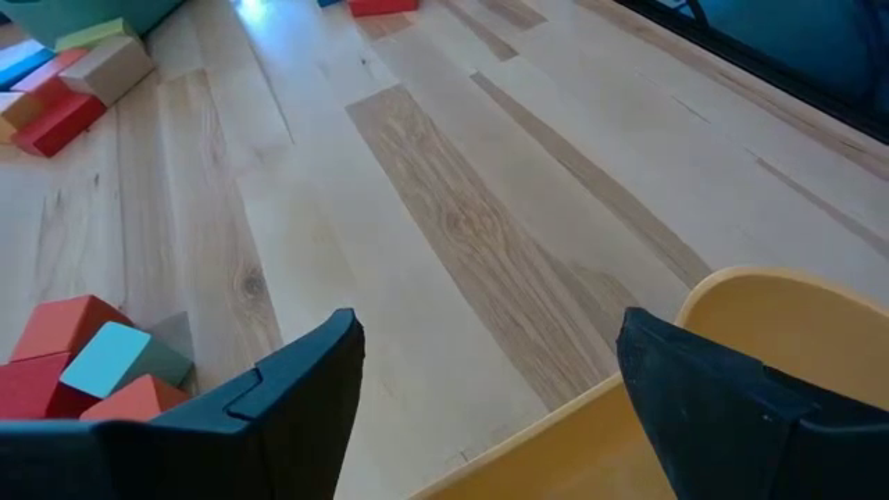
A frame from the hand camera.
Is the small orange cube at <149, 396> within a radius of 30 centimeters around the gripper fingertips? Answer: yes
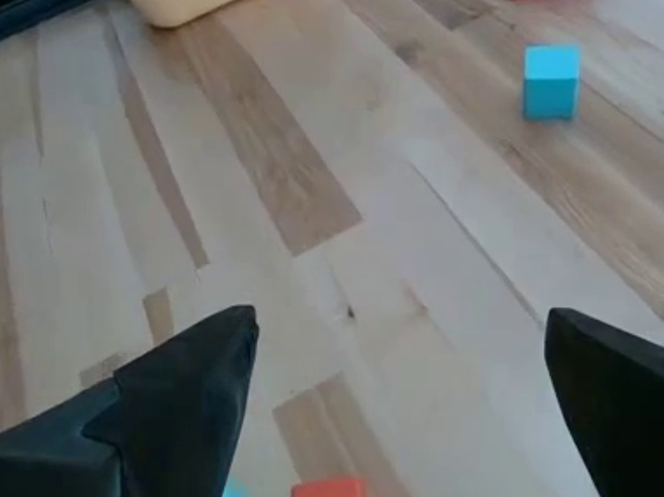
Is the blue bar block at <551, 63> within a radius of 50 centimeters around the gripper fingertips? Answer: yes
